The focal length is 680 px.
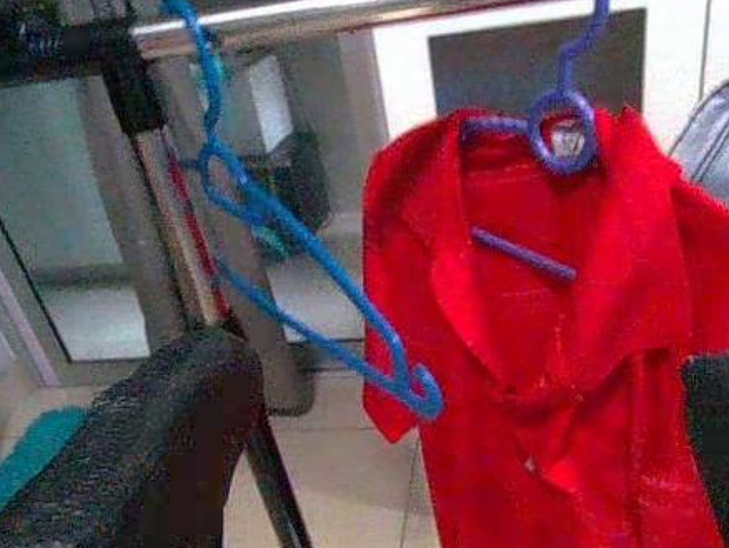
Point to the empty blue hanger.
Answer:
(317, 249)

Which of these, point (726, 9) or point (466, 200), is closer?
point (466, 200)

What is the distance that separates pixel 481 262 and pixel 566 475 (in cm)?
14.0

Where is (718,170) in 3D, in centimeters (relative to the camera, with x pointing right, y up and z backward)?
(23.4, 6.9, -43.7)

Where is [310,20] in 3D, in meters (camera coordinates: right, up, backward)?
(-0.024, 0.116, -0.322)

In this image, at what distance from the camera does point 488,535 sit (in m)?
0.516

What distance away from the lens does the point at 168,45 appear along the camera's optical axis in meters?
0.332

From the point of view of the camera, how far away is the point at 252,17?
32.6 cm

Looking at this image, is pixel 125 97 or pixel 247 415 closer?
pixel 247 415

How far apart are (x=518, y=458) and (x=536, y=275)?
13.1 centimetres

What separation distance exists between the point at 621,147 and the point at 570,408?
5.82 inches

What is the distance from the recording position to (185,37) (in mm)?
327

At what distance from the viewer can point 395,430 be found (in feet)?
1.846

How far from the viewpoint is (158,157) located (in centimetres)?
36.4

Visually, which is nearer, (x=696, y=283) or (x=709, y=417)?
(x=709, y=417)

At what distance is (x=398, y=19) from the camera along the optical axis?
1.048ft

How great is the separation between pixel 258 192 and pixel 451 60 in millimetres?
531

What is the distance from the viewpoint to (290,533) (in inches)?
19.32

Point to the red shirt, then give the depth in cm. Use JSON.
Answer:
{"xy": [609, 405], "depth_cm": 36.6}
